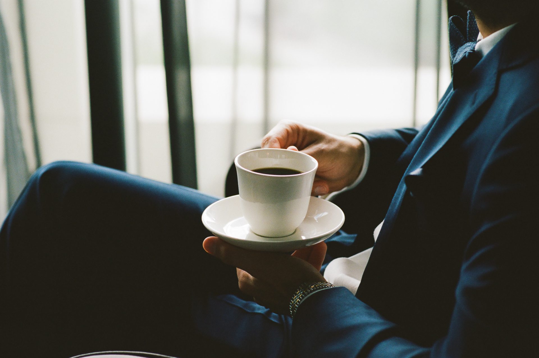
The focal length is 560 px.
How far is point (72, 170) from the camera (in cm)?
68.7
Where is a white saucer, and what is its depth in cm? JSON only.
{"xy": [246, 238], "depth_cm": 54.2}
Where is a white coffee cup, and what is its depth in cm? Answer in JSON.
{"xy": [275, 190], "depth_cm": 51.7}
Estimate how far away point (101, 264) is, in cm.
67.0
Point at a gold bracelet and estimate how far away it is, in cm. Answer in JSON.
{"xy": [305, 293], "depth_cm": 52.5}
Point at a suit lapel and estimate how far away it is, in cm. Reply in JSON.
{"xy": [449, 125], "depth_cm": 50.4}
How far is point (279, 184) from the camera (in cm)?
51.4
